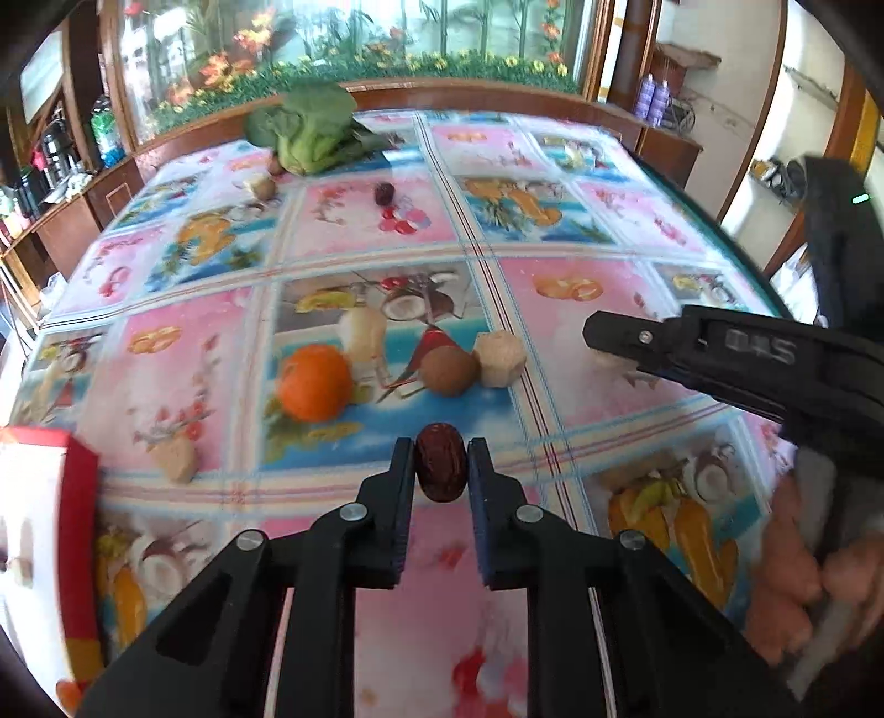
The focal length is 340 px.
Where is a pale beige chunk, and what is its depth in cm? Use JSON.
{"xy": [499, 358], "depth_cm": 14.9}
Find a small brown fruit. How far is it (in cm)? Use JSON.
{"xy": [264, 186], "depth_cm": 25.1}
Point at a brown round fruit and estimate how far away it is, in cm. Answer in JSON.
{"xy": [451, 371], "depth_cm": 14.5}
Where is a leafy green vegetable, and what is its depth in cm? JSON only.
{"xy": [310, 133], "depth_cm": 25.7}
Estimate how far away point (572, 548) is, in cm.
6.3
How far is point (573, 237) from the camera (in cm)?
24.2
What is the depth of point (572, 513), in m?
0.126
